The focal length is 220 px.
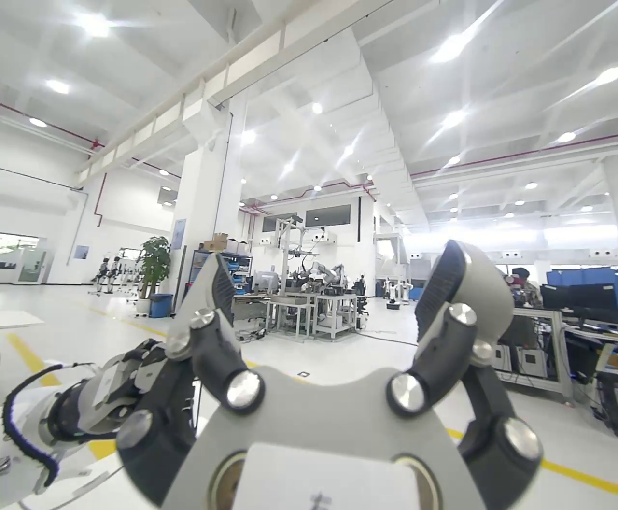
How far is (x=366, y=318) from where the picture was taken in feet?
17.852

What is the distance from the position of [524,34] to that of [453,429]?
18.107 feet

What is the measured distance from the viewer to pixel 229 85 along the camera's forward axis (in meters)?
4.534

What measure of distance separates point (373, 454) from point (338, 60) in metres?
5.185

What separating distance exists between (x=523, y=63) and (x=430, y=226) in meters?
4.254

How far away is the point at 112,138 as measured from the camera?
20.392ft

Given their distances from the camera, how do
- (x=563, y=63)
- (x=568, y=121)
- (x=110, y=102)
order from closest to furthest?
(x=563, y=63), (x=568, y=121), (x=110, y=102)

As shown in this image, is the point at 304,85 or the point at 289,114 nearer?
the point at 304,85

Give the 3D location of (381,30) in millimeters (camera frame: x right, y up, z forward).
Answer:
(924, 3548, 3677)

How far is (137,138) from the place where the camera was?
568.0cm

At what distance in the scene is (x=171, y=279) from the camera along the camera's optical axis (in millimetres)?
4740

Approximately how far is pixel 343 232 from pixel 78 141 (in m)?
8.107

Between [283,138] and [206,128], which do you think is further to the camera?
[283,138]

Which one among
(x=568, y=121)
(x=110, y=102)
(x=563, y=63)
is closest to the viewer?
(x=563, y=63)

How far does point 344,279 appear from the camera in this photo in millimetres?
4580

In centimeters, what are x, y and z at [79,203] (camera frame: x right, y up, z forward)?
(-700.1, 100.2, 608.2)

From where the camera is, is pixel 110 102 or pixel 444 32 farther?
pixel 110 102

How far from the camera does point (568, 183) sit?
17.497ft

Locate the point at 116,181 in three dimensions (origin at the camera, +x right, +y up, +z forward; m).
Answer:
(-6.434, 1.725, 6.554)

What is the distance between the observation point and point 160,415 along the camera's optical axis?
0.200ft

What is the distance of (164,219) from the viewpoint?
7.044 m

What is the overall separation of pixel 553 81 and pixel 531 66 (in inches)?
20.89

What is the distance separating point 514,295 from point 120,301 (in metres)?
8.046
